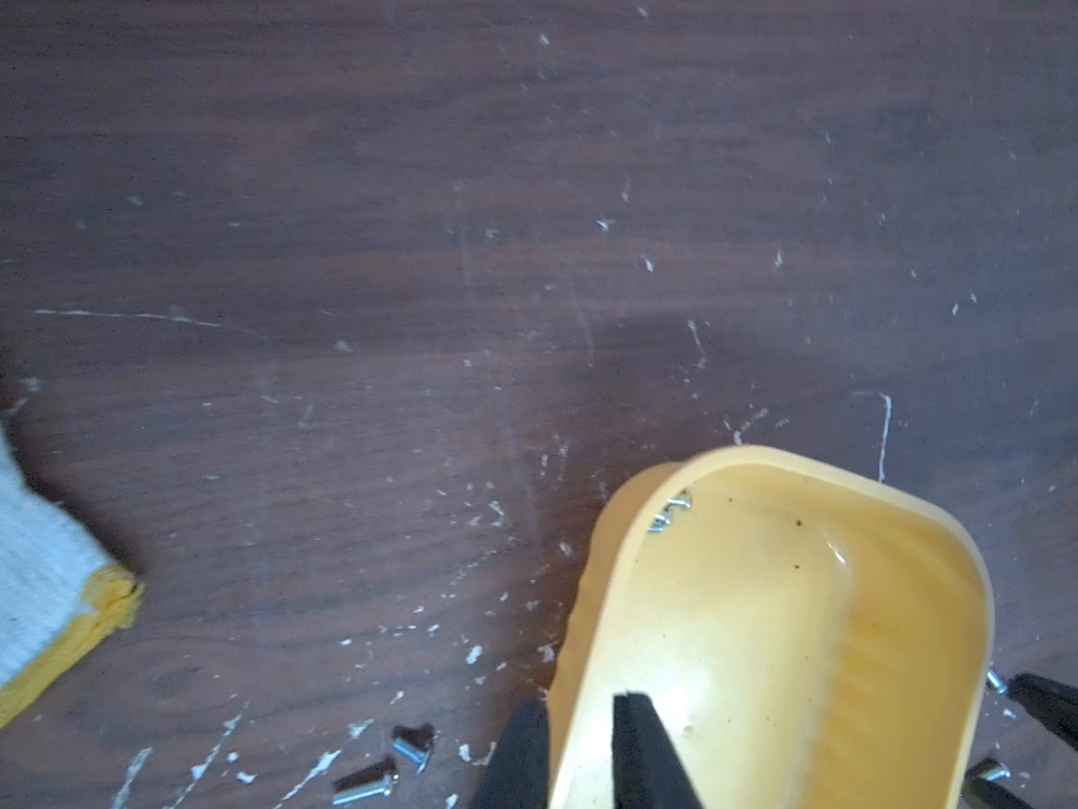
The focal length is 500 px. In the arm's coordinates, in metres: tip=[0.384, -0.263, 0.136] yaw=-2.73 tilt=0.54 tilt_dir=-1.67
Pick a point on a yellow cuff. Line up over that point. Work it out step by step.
Yellow cuff: pixel (112, 593)
Spot straight below the gripper: (494, 565)
Gap right in the picture ≈ -0.128 m
Gap up in the picture ≈ 0.002 m
Picture right, in the arm's axes = (cos(yaw), sin(yaw)) = (cos(-2.73), sin(-2.73)) = (-0.916, -0.400)
Picture up, in the arm's axes = (-sin(yaw), cos(yaw)) = (0.400, -0.916)
Move = gap right × picture right + gap up × picture up = -0.128 × (-0.916, -0.400) + 0.002 × (0.400, -0.916) = (0.118, 0.049) m
New position = tip + move = (0.384, -0.263) + (0.118, 0.049) = (0.502, -0.214) m
Length of the move = √(0.118² + 0.049²) = 0.128 m
Lined up before the move (within 0.02 m)? 0.128 ≥ 0.02, so no
